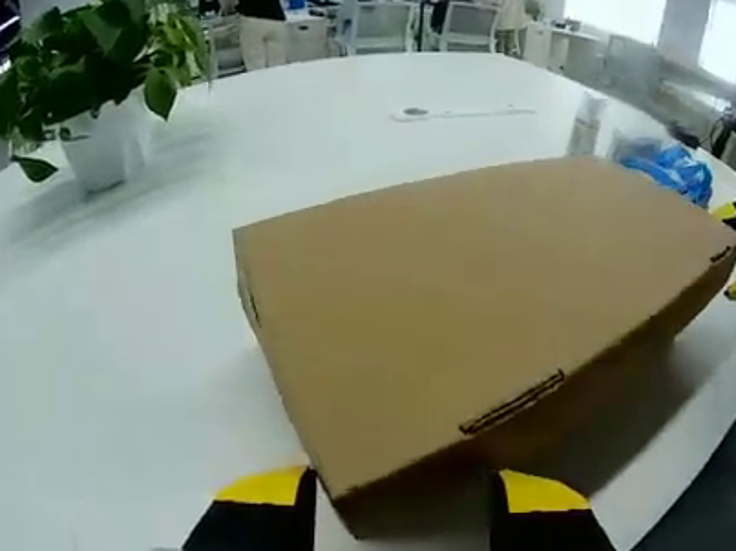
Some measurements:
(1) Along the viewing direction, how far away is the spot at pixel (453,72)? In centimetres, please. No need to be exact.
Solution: 86 cm
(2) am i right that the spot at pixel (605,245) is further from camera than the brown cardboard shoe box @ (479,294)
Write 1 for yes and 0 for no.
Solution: 1
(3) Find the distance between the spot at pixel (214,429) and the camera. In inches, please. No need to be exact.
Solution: 8 in
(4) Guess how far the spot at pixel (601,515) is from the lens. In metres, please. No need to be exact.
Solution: 0.16 m
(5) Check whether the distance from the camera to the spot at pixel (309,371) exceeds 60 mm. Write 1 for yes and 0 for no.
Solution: 1
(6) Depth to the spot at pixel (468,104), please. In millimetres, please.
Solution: 644 mm
